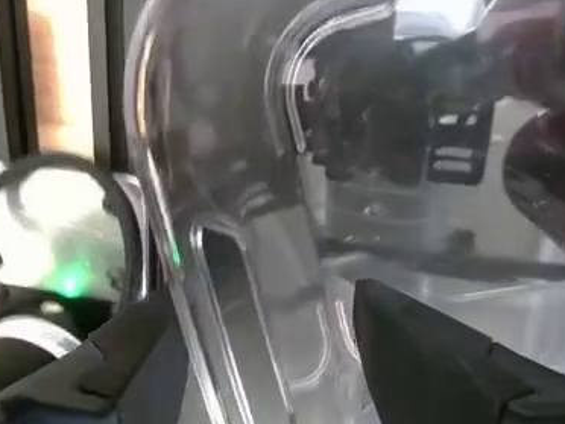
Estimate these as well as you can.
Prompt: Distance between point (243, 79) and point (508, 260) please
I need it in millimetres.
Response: The segment joining point (243, 79) and point (508, 260) has a length of 115 mm.

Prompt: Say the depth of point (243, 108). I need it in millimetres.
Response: From the viewpoint of this photo, point (243, 108) is 169 mm away.

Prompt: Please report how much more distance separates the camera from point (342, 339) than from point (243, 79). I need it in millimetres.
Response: Measured from the camera, point (342, 339) sits behind point (243, 79) by 33 mm.

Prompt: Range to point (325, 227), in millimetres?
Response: Seen from the camera, point (325, 227) lies at a depth of 185 mm.

